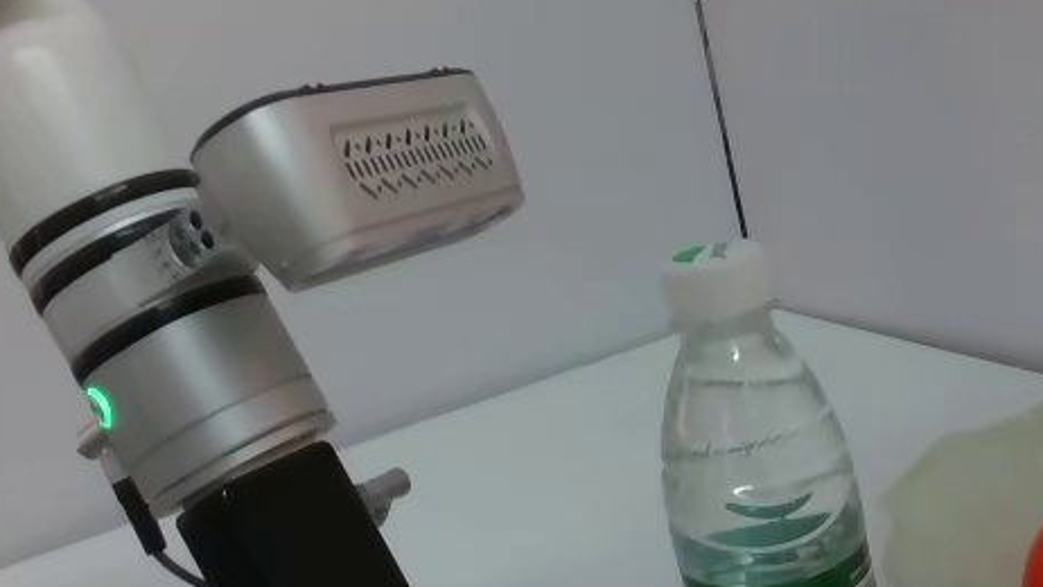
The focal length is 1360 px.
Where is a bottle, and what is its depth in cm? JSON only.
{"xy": [775, 533], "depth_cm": 40.8}
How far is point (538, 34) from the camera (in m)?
0.940
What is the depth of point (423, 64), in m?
0.912
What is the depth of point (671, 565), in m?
0.635
